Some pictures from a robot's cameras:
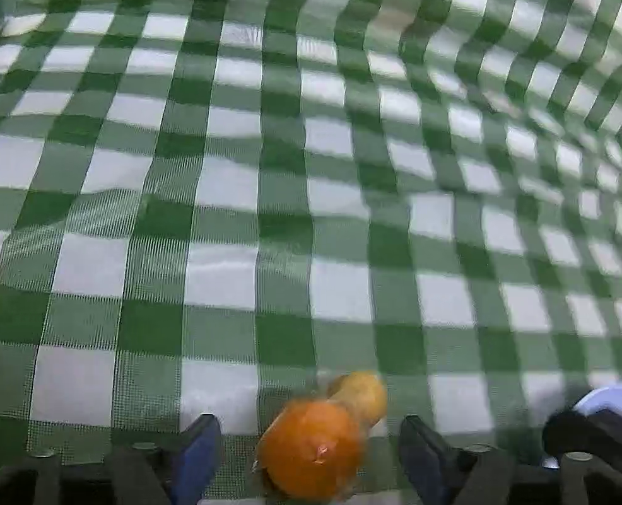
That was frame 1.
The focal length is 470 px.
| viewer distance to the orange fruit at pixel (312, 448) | 5.9 inches |
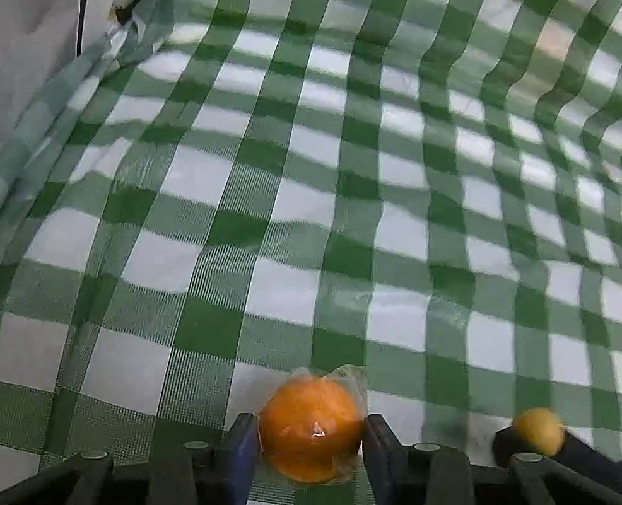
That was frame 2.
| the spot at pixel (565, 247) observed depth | 12.7 inches |
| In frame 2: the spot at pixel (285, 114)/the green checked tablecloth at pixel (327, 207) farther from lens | The spot at pixel (285, 114) |
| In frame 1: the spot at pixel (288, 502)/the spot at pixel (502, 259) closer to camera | The spot at pixel (288, 502) |
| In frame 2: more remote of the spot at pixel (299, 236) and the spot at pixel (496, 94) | The spot at pixel (496, 94) |
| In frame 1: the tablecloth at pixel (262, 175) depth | 10.4 inches |
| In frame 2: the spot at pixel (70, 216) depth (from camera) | 8.5 inches |
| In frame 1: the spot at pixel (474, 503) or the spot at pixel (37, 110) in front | The spot at pixel (474, 503) |
